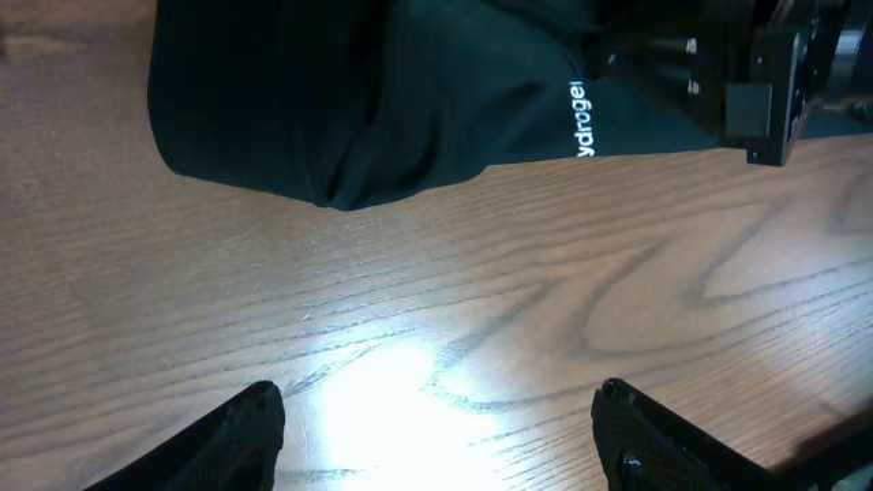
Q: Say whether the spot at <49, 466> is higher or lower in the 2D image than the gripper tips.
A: Lower.
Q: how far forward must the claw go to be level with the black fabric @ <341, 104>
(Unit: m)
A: Approx. 0.153 m.
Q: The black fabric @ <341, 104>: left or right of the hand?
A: Left.
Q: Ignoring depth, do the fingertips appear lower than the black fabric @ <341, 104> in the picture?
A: Yes.
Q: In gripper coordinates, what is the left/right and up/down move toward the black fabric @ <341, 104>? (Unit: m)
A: Left 0.048 m / up 0.039 m.
